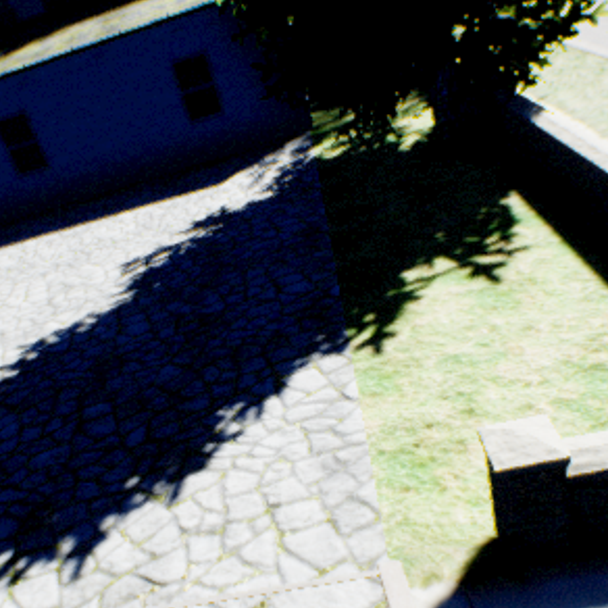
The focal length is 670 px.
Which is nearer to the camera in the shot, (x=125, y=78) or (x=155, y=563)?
(x=155, y=563)

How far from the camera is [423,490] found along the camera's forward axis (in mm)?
5487

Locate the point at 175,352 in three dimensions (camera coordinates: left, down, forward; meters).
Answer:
(1.74, 0.70, 8.84)

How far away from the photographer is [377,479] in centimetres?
572

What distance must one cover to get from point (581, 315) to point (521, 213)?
3064mm

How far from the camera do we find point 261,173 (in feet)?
51.8

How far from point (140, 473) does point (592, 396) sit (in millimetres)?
4340

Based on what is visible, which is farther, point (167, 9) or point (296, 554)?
point (167, 9)

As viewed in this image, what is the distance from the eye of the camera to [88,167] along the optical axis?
18.4m

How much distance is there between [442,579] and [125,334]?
6571 millimetres

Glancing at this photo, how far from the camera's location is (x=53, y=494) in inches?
260

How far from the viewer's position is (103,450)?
7133 millimetres

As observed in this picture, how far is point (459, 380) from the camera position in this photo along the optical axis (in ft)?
22.2

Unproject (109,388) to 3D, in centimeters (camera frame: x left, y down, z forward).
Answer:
(255, 113, 841)

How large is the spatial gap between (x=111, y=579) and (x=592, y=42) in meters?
17.7

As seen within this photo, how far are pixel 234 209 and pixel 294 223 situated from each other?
2.22 metres

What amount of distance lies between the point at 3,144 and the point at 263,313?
12353 mm

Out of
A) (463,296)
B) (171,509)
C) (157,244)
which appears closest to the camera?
(171,509)

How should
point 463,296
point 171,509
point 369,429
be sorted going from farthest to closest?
point 463,296, point 369,429, point 171,509

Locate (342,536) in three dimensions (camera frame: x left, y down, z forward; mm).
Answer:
(-305, 1891, 5212)

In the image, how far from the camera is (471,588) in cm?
442

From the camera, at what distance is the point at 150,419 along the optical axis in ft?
24.6
